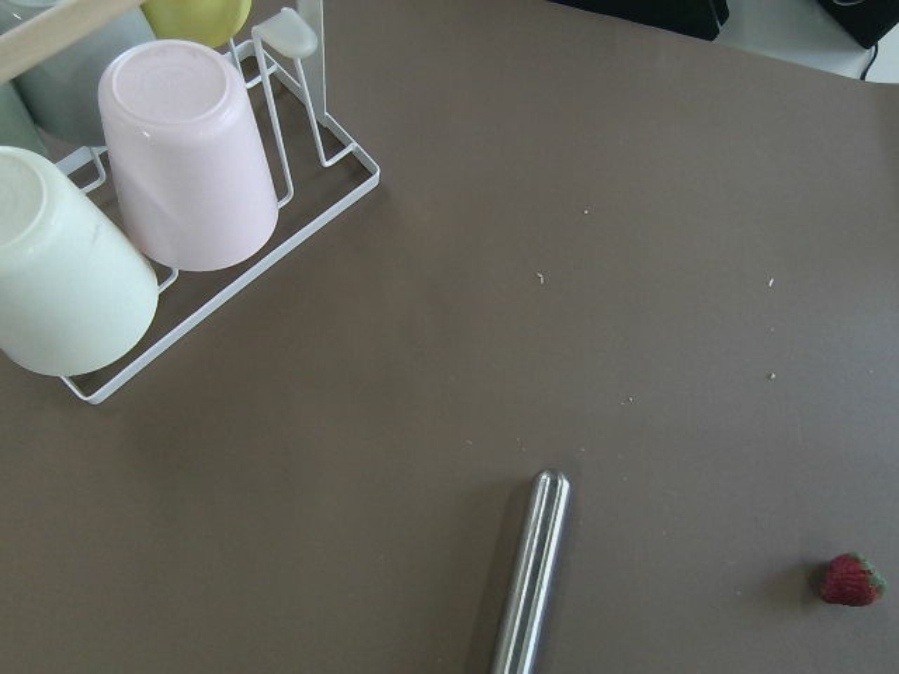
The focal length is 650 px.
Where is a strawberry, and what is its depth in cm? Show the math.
Pixel: (850, 579)
Opposite edges: (850, 605), (858, 556)
Span in the image = √((858 - 850)² + (605 - 556)²) = 50 px
Real span ≈ 3.1 cm
Depth = focal length × real span / span in the image = 650 × 3.1 / 50 = 40.3 cm
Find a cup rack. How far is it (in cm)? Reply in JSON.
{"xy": [236, 289], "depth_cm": 42.6}
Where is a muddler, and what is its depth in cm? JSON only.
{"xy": [530, 567], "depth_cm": 38.6}
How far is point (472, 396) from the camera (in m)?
0.426
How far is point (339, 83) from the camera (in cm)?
48.9
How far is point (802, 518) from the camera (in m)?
0.429
